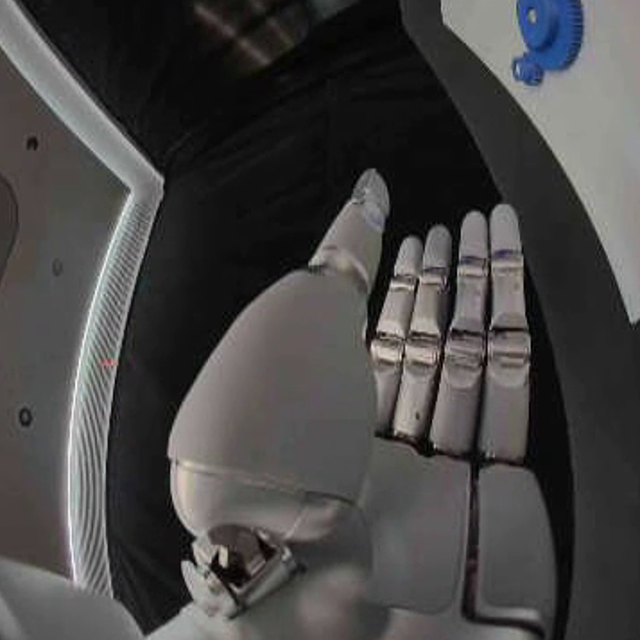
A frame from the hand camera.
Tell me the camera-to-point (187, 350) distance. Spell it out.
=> Ninety-two centimetres.
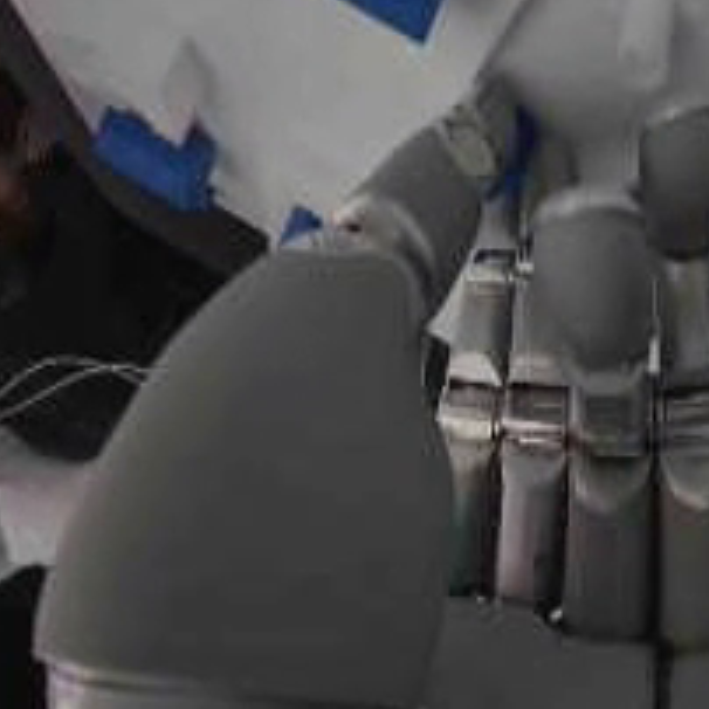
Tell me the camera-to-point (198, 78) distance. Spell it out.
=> Eighteen centimetres.
